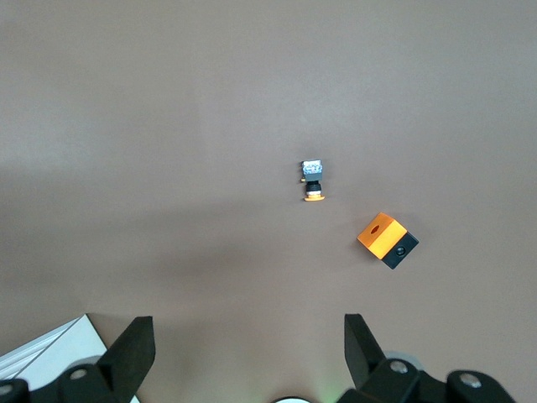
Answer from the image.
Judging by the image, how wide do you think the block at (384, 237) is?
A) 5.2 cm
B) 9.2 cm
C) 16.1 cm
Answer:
B) 9.2 cm
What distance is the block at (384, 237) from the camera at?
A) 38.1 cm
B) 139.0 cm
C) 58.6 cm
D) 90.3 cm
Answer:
C) 58.6 cm
